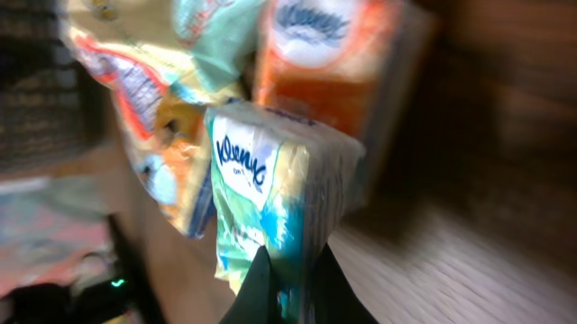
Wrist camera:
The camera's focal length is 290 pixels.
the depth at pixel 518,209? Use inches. The depth of pixel 518,209 is 3.2 inches.
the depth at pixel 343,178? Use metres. Relative to the camera, pixel 343,178 sits at a depth of 0.085 metres.
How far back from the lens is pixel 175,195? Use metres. Pixel 175,195 sits 0.191 metres from the camera.
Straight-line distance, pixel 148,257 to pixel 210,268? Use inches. Going straight from pixel 148,257 to pixel 210,268 covers 9.3 inches.
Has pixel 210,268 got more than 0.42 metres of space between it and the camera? no
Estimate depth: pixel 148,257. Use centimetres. The camera is separated from pixel 148,257 by 44.1 centimetres.
